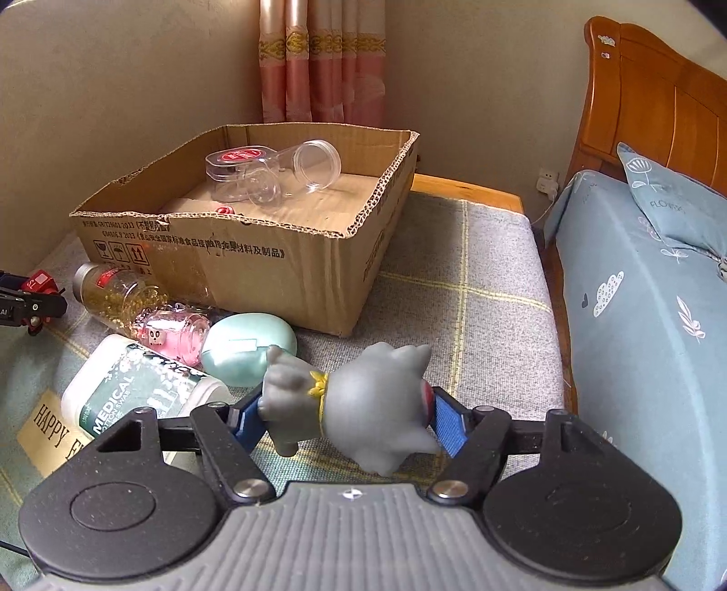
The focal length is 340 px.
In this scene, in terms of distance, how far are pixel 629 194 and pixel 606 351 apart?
590mm

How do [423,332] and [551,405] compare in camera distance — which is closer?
[551,405]

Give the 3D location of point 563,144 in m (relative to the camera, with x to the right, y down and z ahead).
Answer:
(0.810, -0.644, 1.007)

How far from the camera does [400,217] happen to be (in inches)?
12.96

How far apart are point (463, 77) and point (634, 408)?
3.850 ft

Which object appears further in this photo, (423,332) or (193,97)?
(193,97)

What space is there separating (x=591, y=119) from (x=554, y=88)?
0.712ft

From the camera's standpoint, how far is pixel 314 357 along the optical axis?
0.206 m

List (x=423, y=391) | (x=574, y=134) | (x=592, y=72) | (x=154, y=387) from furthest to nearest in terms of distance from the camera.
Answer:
(x=574, y=134) > (x=592, y=72) > (x=154, y=387) > (x=423, y=391)

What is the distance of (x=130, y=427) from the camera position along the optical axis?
74 millimetres

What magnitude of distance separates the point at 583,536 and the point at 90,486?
90 millimetres

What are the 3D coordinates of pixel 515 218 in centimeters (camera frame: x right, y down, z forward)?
(18.4, -10.6, 34.4)

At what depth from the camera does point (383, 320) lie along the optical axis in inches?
9.05

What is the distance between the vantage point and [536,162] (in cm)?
110.6

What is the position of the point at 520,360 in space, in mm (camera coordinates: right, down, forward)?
(111, 33, 204)

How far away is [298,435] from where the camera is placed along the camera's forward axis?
0.382 feet

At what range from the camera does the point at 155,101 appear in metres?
0.411

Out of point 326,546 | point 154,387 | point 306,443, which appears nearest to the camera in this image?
point 326,546

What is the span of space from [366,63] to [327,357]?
3.148 feet

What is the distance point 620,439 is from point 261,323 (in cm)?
60.8

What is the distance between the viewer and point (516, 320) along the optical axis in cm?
23.1

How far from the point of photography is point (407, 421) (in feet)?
0.355
